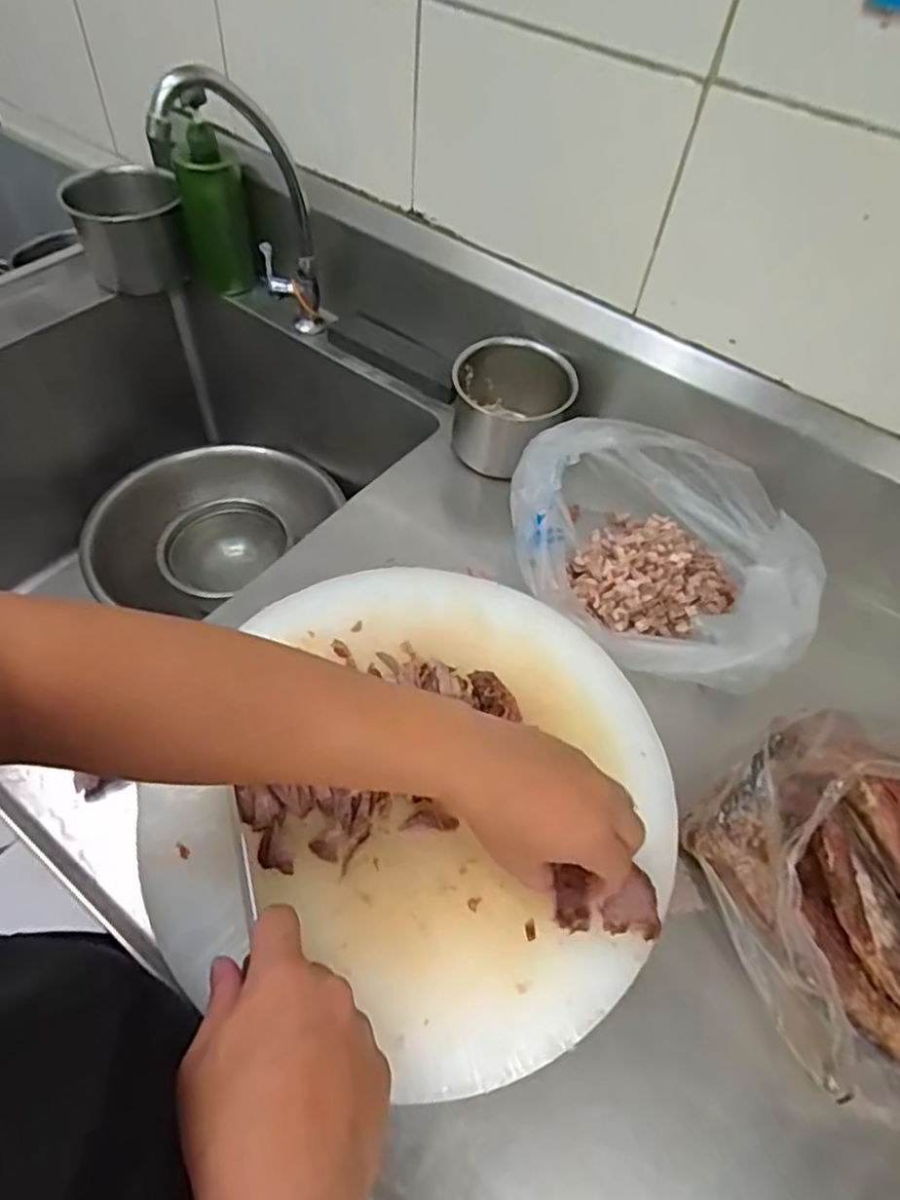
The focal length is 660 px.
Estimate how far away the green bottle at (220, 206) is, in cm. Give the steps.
Edge pixels: (192, 118), (231, 296)
Actual span ≈ 25.2 cm
Span in the image = √((231 - 192)² + (296 - 118)²) = 182 px
Depth = focal length · actual span / span in the image = 660 · 25.2 / 182 = 91.4 cm
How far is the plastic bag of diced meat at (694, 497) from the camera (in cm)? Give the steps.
Edge pixels: (517, 559), (823, 559)
Actual span ≈ 29.9 cm
Span in the image = 823 - 517 = 306 px
Depth = focal length · actual span / span in the image = 660 · 29.9 / 306 = 64.5 cm
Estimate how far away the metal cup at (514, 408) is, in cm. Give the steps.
Edge pixels: (507, 336), (507, 481)
Actual span ≈ 16.8 cm
Span in the image = 481 - 336 = 145 px
Depth = focal length · actual span / span in the image = 660 · 16.8 / 145 = 76.5 cm
